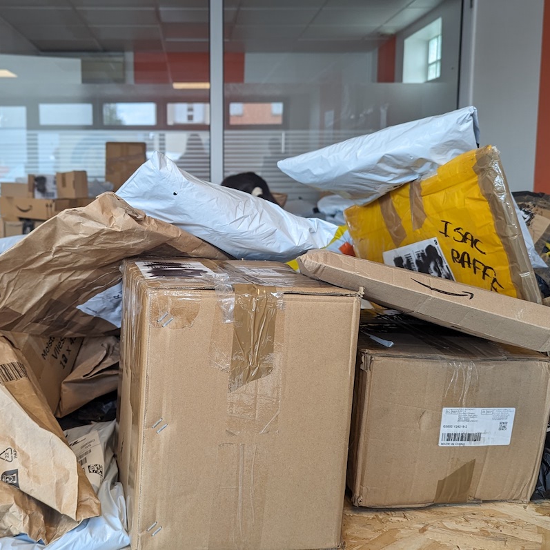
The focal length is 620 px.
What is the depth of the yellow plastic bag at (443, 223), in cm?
112.0
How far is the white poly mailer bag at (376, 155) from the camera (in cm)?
121.9
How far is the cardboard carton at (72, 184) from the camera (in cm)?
335.9
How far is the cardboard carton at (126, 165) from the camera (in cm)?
349.2
